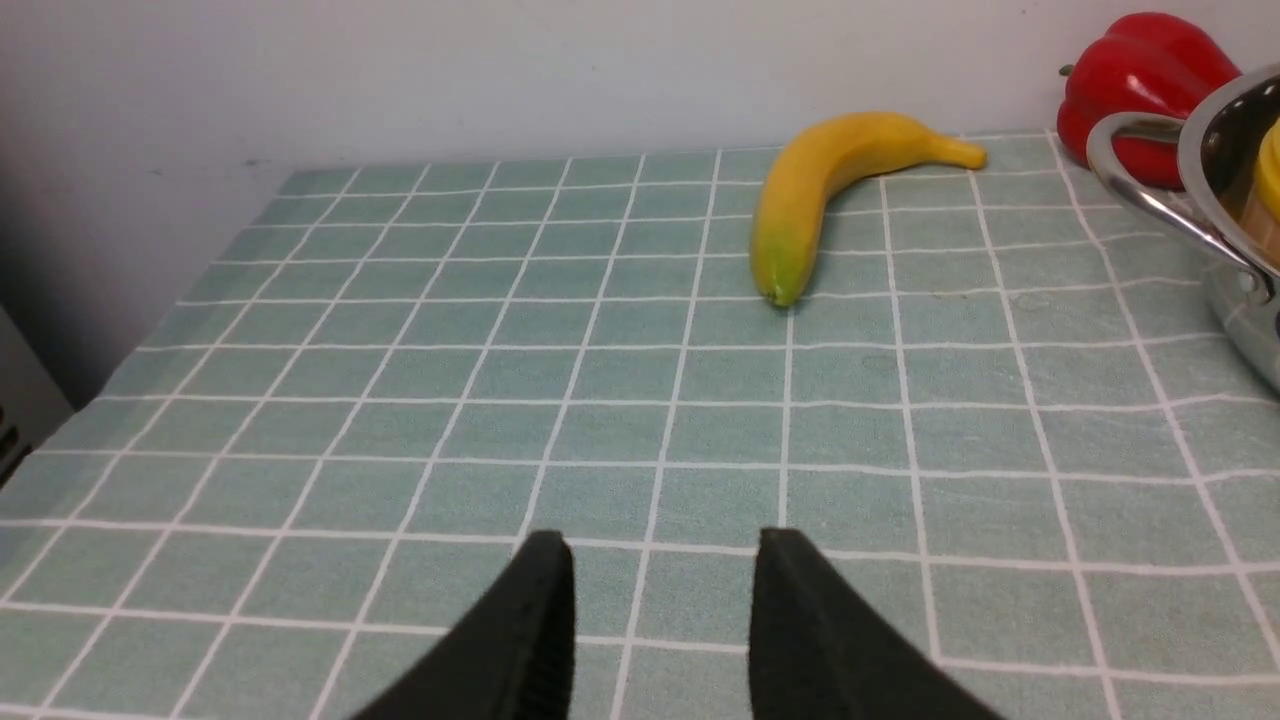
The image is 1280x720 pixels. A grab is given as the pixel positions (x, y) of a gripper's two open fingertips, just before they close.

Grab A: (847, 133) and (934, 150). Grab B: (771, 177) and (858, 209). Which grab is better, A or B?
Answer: B

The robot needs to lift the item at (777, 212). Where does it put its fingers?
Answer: [[747, 187], [868, 215]]

